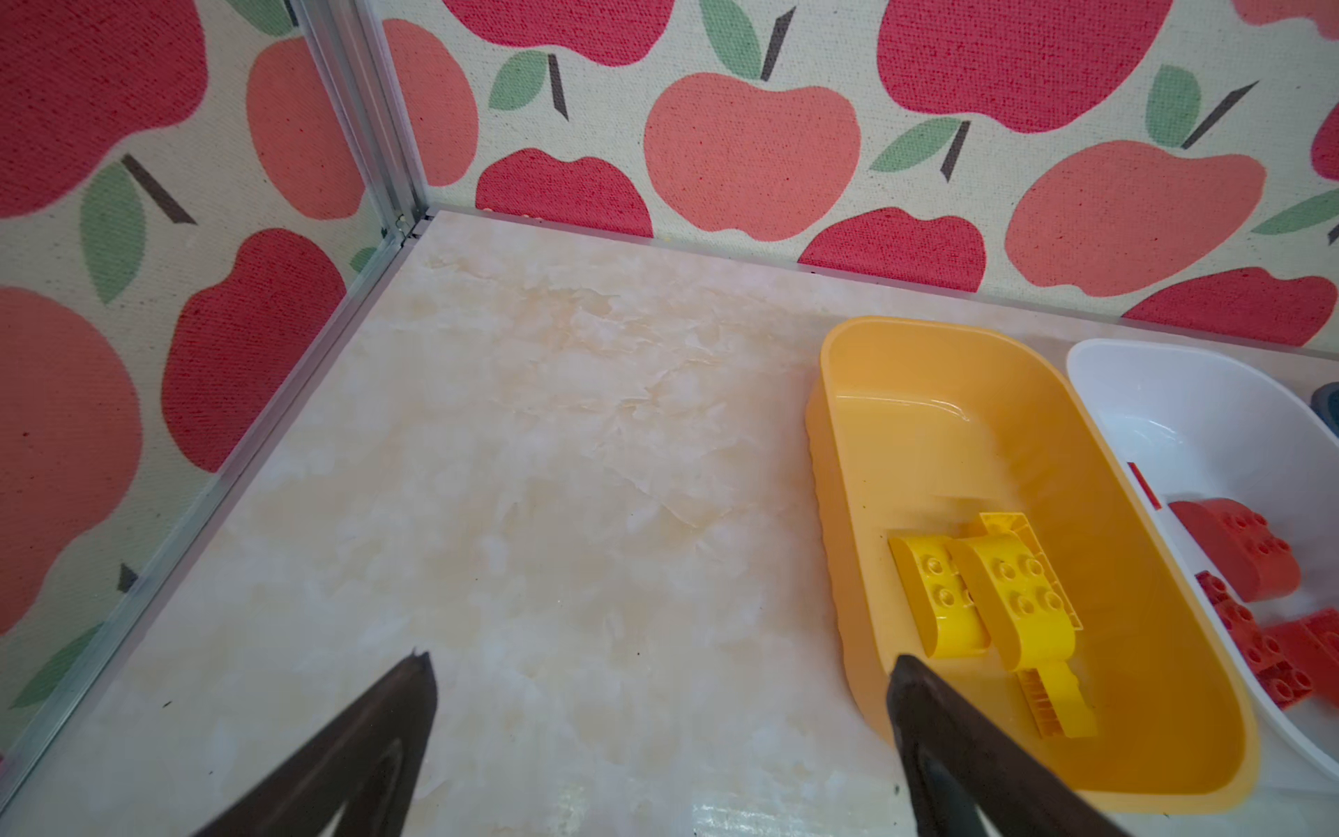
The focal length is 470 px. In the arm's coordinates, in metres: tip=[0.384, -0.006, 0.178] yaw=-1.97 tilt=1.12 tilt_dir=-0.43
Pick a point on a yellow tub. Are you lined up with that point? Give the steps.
Yellow tub: pixel (950, 425)
Spot straight below the gripper: (632, 747)
Offset right in the picture: about 0.232 m
Offset up in the picture: about 0.185 m
Picture right, in the arm's axes = (cos(yaw), sin(yaw)) = (cos(-1.97), sin(-1.97)) = (-0.389, -0.921)
Picture up, in the arm's axes = (-sin(yaw), cos(yaw)) = (0.921, -0.389)
Move = offset right * picture right + offset up * picture up = 0.232 * (-0.389, -0.921) + 0.185 * (0.921, -0.389) = (0.080, -0.286) m
New position = tip + move = (0.384, -0.006) + (0.080, -0.286) = (0.464, -0.292) m
Distance to move = sqrt(0.080^2 + (-0.286)^2) = 0.297 m
Lined up (within 0.02 m)? 0.297 >= 0.02, so no
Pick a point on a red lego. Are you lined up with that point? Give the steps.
Red lego: pixel (1211, 524)
Spot straight below the gripper: (632, 747)
Offset right in the picture: about 0.379 m
Offset up in the picture: about 0.112 m
Picture right, in the arm's axes = (cos(yaw), sin(yaw)) = (cos(-1.97), sin(-1.97)) = (-0.389, -0.921)
Picture up, in the arm's axes = (-sin(yaw), cos(yaw)) = (0.921, -0.389)
Move = offset right * picture right + offset up * picture up = 0.379 * (-0.389, -0.921) + 0.112 * (0.921, -0.389) = (-0.044, -0.393) m
New position = tip + move = (0.384, -0.006) + (-0.044, -0.393) = (0.340, -0.399) m
Distance to move = sqrt((-0.044)^2 + (-0.393)^2) = 0.395 m
Lined up (within 0.02 m)? 0.395 >= 0.02, so no
